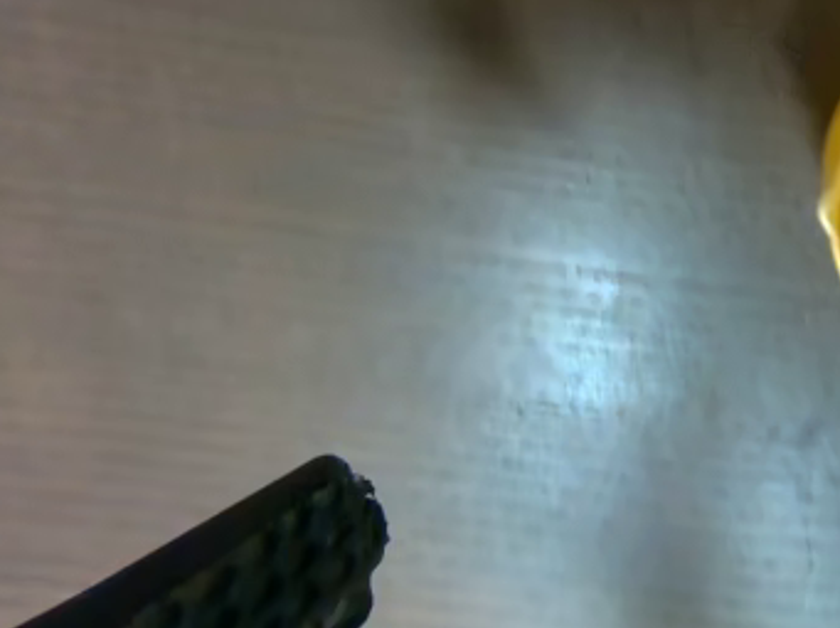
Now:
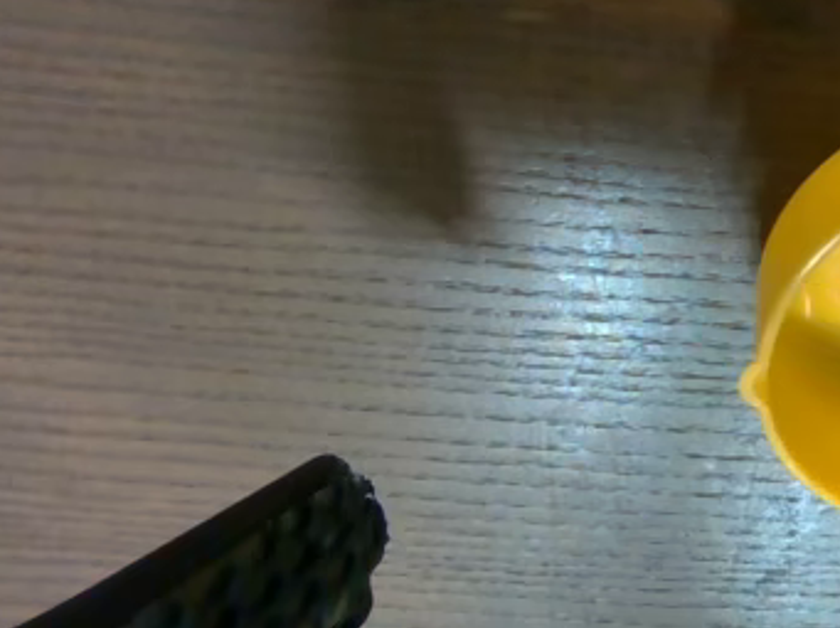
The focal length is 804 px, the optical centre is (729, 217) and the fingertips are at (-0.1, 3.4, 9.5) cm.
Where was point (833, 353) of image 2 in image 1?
out of view
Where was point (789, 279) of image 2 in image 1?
out of view
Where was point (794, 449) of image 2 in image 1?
out of view
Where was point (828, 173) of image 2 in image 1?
out of view
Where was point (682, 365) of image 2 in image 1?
[748, 234]
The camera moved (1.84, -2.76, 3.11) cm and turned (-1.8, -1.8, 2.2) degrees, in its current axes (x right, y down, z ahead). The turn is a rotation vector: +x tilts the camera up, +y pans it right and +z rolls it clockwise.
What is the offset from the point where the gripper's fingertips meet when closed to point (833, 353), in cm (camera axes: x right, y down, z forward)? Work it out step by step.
Match in image 1: out of view, so can't triangulate
Estimated depth ≈ 13.2 cm
Right of the camera = (x - centre x) * depth / focal length = (833 - 729) * 13.2 / 804 = 1.7 cm
Down from the camera = (y - centre y) * depth / focal length = (353 - 217) * 13.2 / 804 = 2.2 cm
Offset = (right, down, depth) - fingertips = (1.7, 2.2, 13.2) - (-0.1, 3.4, 9.5) = (1.8, -1.2, 3.7) cm
Between the fingers? no
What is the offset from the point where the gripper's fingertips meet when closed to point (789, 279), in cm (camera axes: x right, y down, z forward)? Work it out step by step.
Match in image 1: out of view, so can't triangulate
Estimated depth ≈ 10.2 cm
Right of the camera = (x - centre x) * depth / focal length = (789 - 729) * 10.2 / 804 = 0.8 cm
Down from the camera = (y - centre y) * depth / focal length = (279 - 217) * 10.2 / 804 = 0.8 cm
Offset = (right, down, depth) - fingertips = (0.8, 0.8, 10.2) - (-0.1, 3.4, 9.5) = (0.9, -2.6, 0.7) cm
Between the fingers? no
